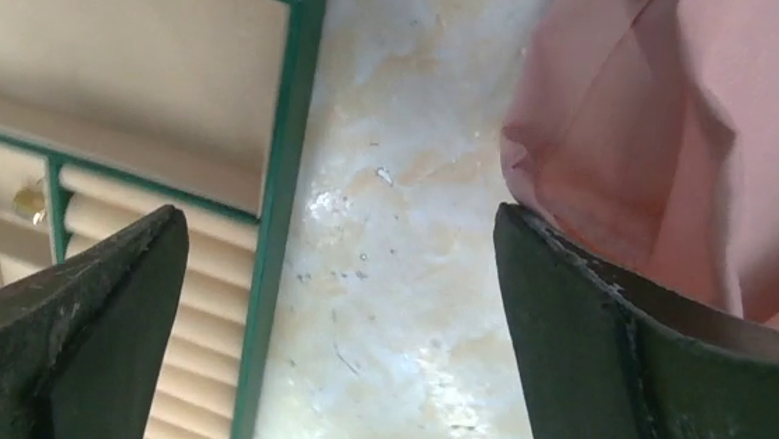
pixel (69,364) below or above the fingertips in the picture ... below
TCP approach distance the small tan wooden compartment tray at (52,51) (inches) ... 2.3
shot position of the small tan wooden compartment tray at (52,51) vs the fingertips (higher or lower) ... higher
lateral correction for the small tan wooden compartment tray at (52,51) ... left
